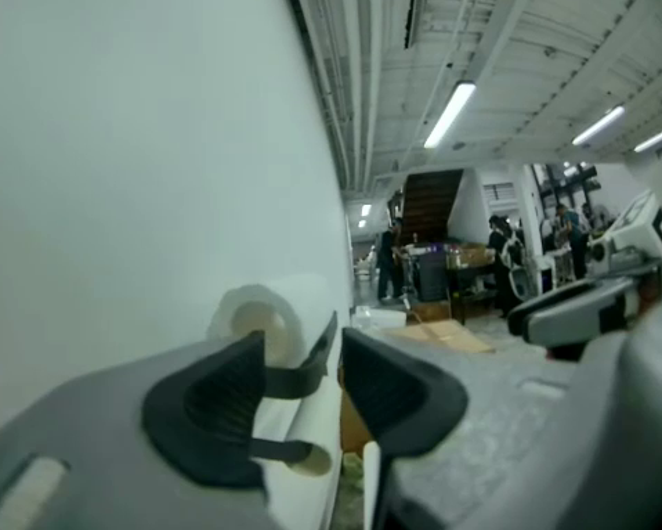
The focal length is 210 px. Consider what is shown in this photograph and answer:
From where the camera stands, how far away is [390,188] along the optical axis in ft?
12.56

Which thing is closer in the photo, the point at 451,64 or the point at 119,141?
the point at 119,141

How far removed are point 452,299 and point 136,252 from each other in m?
3.94

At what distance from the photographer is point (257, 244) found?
0.883ft

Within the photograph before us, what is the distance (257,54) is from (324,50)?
1.22m

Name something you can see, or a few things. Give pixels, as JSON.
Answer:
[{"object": "roll", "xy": [263, 320]}]

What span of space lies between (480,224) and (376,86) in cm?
327.7

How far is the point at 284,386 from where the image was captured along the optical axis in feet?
0.39

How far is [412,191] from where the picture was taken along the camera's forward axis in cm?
373.0

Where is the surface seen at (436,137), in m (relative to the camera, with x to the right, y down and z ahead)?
(1.291, -1.435, 2.105)

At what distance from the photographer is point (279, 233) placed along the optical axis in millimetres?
363

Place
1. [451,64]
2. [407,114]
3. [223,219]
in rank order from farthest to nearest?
[407,114], [451,64], [223,219]

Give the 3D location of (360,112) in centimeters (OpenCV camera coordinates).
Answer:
(29.7, -131.2, 155.1)

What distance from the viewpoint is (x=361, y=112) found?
1.55 m

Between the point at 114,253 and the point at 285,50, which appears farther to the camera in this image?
the point at 285,50

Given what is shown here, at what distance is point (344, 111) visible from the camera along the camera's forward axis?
5.312ft

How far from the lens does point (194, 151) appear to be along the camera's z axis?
13.7cm

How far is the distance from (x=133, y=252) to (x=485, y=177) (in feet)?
14.94
